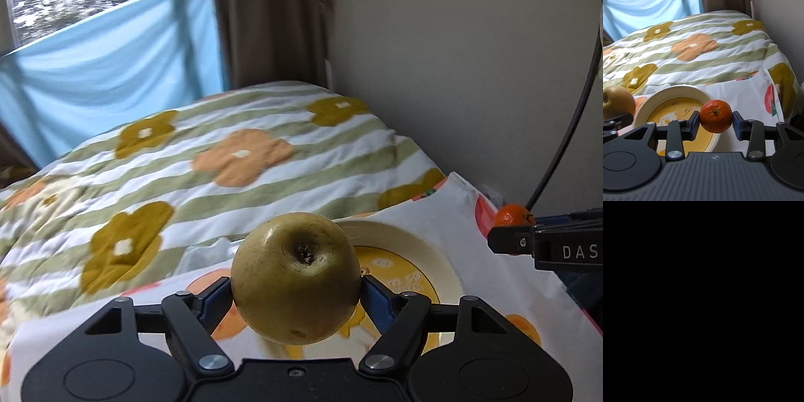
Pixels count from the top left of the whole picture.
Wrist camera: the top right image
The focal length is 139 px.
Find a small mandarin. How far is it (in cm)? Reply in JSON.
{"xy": [716, 116], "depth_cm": 12.3}
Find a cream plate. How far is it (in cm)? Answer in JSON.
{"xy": [683, 89], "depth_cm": 32.4}
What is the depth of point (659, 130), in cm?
8.9
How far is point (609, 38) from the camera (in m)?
1.303
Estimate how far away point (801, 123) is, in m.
0.622
